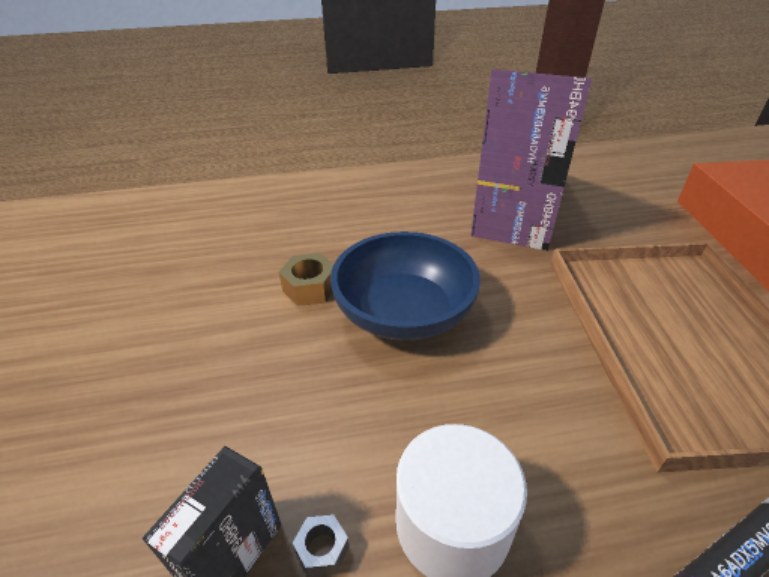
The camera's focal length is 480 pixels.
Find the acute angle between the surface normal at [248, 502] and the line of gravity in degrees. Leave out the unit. 90
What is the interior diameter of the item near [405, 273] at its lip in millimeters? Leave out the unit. 81
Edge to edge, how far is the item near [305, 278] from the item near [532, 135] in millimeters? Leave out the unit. 113
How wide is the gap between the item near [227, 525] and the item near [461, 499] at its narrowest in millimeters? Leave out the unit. 49
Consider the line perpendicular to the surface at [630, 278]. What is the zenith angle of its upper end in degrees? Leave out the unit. 0
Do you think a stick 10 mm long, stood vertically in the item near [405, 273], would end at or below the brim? Yes.
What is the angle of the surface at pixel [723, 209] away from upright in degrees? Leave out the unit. 0
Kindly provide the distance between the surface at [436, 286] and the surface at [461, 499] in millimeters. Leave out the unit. 159
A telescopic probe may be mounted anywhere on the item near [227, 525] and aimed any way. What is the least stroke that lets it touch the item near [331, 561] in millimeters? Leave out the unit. 11
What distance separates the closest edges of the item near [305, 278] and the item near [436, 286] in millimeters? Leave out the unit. 8
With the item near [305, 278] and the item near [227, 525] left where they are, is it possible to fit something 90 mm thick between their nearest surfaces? Yes.
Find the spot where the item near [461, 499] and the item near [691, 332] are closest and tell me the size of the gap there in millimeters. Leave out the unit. 75
